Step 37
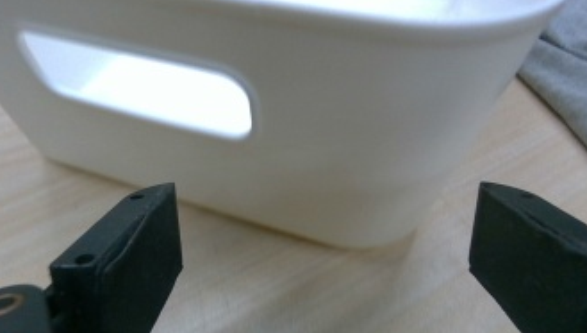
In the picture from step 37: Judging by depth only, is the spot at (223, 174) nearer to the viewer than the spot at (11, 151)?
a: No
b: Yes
b
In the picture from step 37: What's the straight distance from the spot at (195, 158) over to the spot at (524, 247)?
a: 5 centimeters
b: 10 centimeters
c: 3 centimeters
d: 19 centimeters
b
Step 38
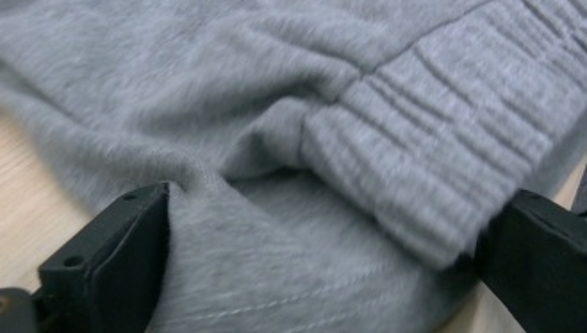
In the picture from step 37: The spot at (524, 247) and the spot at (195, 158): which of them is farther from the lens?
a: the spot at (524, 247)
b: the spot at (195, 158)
b
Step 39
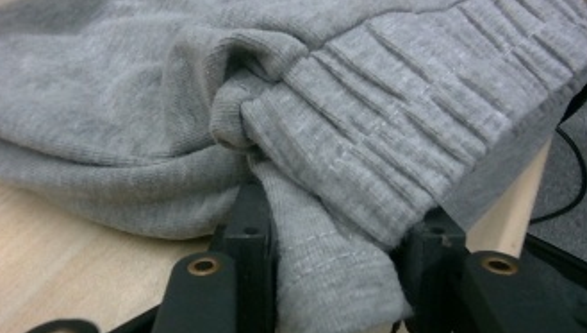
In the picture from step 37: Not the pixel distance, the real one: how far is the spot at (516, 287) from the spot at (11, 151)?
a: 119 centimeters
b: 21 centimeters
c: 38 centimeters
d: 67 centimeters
b
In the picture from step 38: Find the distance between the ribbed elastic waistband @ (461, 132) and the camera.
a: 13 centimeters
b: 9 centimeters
b
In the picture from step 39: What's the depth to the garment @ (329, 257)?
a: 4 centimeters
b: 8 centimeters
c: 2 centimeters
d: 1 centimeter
b
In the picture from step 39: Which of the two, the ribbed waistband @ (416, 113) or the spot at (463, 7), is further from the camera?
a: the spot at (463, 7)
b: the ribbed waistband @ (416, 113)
a
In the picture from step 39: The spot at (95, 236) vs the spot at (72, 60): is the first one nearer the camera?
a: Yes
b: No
a
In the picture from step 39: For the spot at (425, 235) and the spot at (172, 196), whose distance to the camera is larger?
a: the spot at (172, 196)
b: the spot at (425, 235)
a
